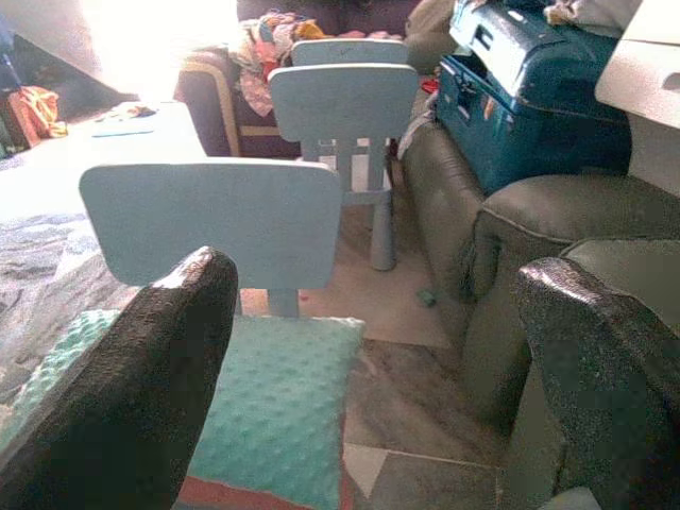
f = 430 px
Q: Tell me: the surface at x=277, y=281 or the surface at x=305, y=437, which is nearer the camera?
A. the surface at x=277, y=281
B. the surface at x=305, y=437
A: B.
Q: Tell me: the pillow seen at x=271, y=409 or the surface at x=327, y=236, which is nearer the camera?
A. the pillow seen at x=271, y=409
B. the surface at x=327, y=236
A: A.
Q: Tell me: the surface at x=574, y=19 or the surface at x=627, y=431, which is nearer the camera?
A. the surface at x=574, y=19
B. the surface at x=627, y=431
A: B.
Q: Tell me: the surface at x=112, y=333 or the surface at x=502, y=492, which is nearer the camera?
A. the surface at x=112, y=333
B. the surface at x=502, y=492
A: A.
Q: Work out how far the pillow seen at x=271, y=409 is from the surface at x=574, y=19.
A. 52.2 cm
B. 32.5 cm
C. 83.9 cm
A: C.
Q: Between the surface at x=112, y=333 and the surface at x=502, y=492, how far is it?
A. 97.6 cm
B. 45.1 cm
A: A.
